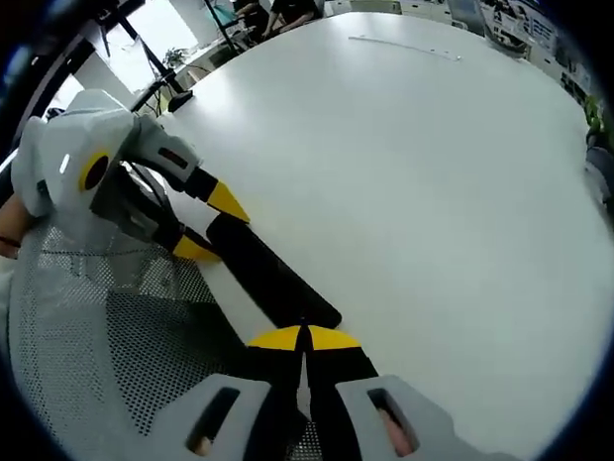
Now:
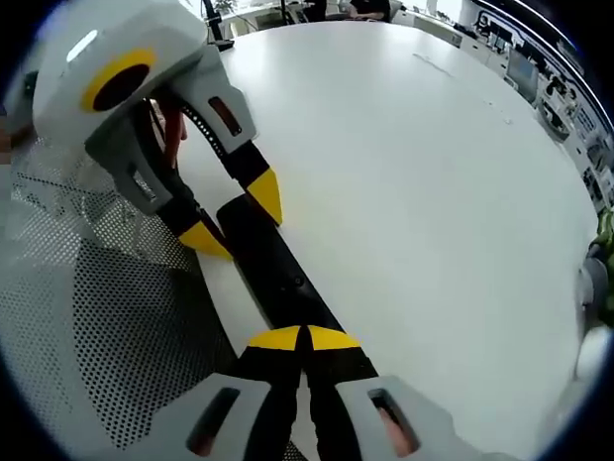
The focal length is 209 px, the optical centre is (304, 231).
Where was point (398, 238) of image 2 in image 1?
[360, 201]
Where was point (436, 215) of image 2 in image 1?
[393, 169]
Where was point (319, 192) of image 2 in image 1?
[282, 190]
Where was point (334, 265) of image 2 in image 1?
[306, 243]
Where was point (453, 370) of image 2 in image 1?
[465, 313]
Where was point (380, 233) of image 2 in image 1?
[342, 203]
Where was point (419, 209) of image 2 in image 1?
[375, 170]
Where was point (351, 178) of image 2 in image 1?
[306, 168]
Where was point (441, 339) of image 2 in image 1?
[436, 283]
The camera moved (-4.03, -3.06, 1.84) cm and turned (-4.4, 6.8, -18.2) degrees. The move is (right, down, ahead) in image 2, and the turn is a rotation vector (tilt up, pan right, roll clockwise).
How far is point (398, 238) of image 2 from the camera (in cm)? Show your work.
Same point in image 1: (360, 201)
Lens distortion: too large to triangulate
Depth ≈ 15.4 cm
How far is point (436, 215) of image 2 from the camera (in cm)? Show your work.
Same point in image 1: (393, 169)
Lens distortion: too large to triangulate
Depth ≈ 15.9 cm
